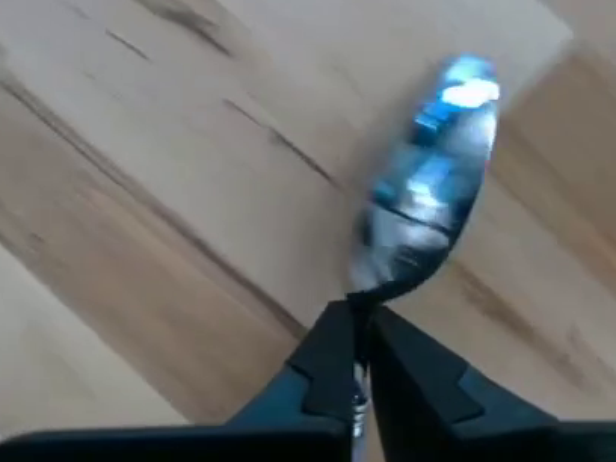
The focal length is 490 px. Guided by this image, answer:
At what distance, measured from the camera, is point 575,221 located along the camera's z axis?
102mm

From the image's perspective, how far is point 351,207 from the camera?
0.371 feet

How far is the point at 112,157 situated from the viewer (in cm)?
12.5

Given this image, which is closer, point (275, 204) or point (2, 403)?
point (275, 204)

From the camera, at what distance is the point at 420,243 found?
10.0 centimetres

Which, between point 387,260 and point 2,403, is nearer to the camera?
point 387,260

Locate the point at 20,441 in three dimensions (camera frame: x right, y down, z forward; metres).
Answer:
(-0.020, 0.014, 0.034)

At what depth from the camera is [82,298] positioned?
5.30 inches

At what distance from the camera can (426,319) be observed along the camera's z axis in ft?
0.372

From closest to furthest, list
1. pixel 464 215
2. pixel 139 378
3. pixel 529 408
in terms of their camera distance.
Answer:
pixel 529 408
pixel 464 215
pixel 139 378

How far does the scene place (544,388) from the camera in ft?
0.359

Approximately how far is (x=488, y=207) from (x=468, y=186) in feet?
0.034

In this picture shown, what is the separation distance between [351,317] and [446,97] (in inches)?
1.94

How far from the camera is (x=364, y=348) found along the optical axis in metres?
0.091

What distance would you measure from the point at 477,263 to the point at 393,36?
0.053 metres

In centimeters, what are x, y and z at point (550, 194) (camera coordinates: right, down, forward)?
(5.2, -0.8, 10.2)

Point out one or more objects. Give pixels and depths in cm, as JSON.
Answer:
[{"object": "silver-bowled spoon", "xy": [423, 194], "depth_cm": 9.9}]

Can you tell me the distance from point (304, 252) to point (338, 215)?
1.3cm
